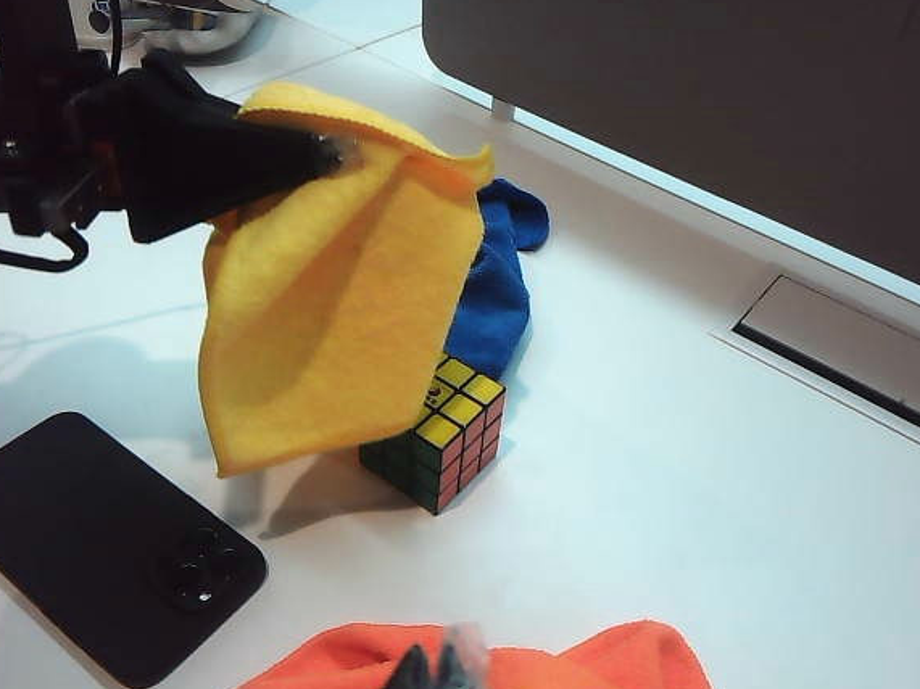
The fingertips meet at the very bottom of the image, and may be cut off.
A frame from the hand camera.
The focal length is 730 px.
(1) Relative to the TCP, is the rag near (326, 322) off to the right? (yes/no)
Solution: no
(2) Is the cube near (439, 433) less than 0.2 metres away from the gripper tips or not? (yes/no)
Solution: no
(3) Along the gripper's pointing direction, how far is the fingertip plane from the rag near (326, 322)? (in m) Tell me briefly.
Solution: Around 0.221 metres to go.
